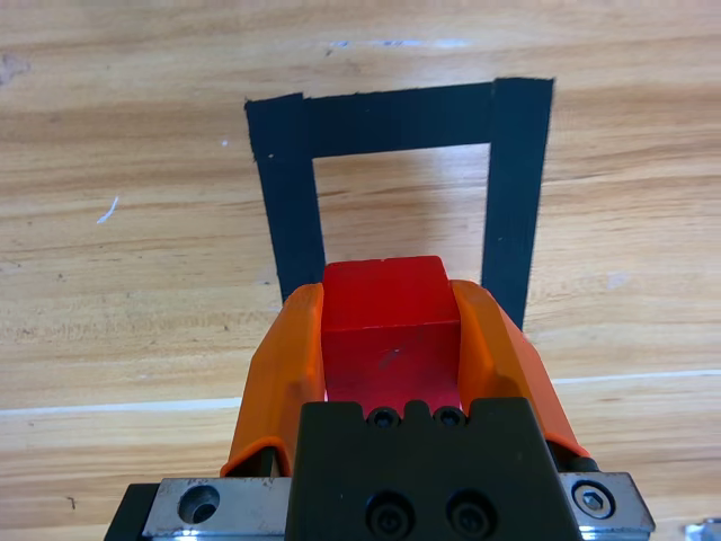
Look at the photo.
### Need depth of the red cube located at (389, 331) from the camera. Answer in m. Answer in a sentence.
The z-distance from the camera to the red cube located at (389, 331) is 0.119 meters.

### Need depth of the tape rectangle located at (513, 192) from the camera. Answer in m. Answer in a sentence.
The z-distance from the camera to the tape rectangle located at (513, 192) is 0.163 meters.

### Need depth of pixel (383, 86) from the camera. Answer in m. Answer in a sentence.
The z-distance from the camera to pixel (383, 86) is 0.146 meters.

### Need depth of pixel (23, 510) from the camera. Answer in m. Answer in a sentence.
The z-distance from the camera to pixel (23, 510) is 0.248 meters.

### Need depth of pixel (658, 508) from the camera. Answer in m. Answer in a sentence.
The z-distance from the camera to pixel (658, 508) is 0.250 meters.

### Need depth of pixel (626, 19) from the camera. Answer in m. Answer in a sentence.
The z-distance from the camera to pixel (626, 19) is 0.136 meters.

